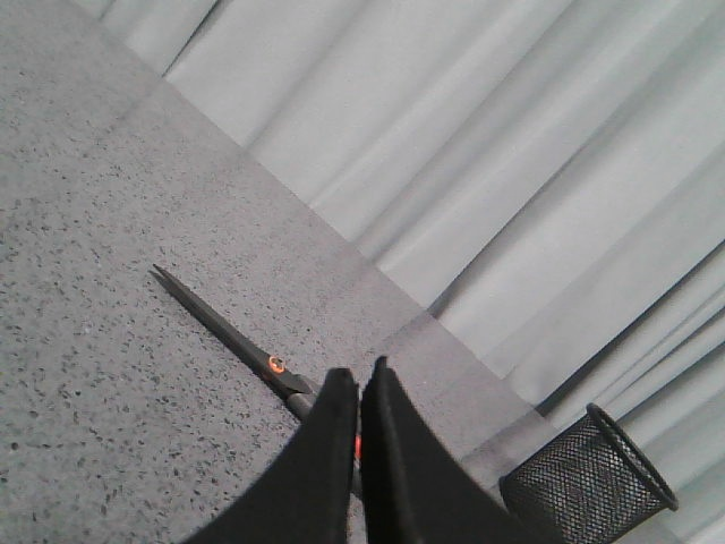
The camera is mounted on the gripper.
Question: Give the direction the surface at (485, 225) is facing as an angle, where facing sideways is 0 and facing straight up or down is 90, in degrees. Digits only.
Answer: 1

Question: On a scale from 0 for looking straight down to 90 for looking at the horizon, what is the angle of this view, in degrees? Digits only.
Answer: 76

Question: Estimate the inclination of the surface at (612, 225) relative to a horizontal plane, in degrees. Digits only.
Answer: 89

